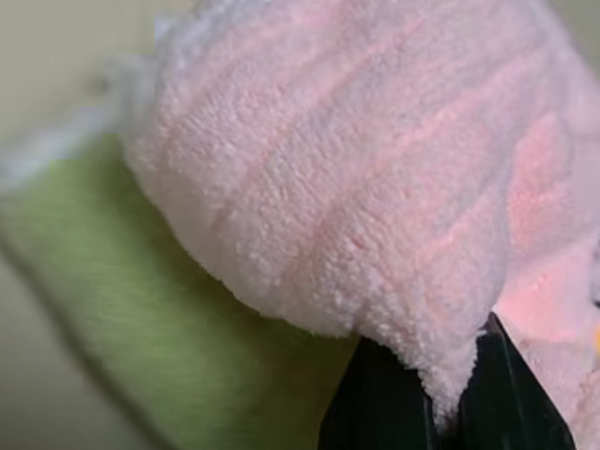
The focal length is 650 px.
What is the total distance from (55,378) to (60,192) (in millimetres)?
42

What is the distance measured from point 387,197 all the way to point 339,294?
1.5 centimetres

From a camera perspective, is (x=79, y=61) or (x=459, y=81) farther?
(x=79, y=61)

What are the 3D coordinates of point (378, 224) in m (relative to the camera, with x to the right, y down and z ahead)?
(0.011, 0.000, 0.089)

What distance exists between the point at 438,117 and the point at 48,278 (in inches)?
3.66

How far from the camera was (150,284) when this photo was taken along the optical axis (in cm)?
15.0

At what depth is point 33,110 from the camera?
0.175m

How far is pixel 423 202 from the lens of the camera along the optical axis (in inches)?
3.62

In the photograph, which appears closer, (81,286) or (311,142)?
(311,142)

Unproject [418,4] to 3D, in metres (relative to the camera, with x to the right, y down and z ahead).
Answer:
(0.020, -0.037, 0.110)

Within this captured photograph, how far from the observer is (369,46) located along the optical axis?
104mm

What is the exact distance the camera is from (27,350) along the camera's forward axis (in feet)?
0.494

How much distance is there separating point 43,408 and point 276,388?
0.052 metres

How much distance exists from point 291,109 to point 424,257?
0.101 feet

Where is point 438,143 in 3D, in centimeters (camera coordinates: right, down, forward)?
(2.1, -1.2, 9.8)

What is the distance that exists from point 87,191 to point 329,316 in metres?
0.081

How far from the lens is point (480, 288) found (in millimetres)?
91

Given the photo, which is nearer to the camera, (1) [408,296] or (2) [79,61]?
(1) [408,296]

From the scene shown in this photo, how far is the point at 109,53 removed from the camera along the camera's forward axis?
0.198 metres

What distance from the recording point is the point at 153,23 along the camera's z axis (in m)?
0.213

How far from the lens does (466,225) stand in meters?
0.093
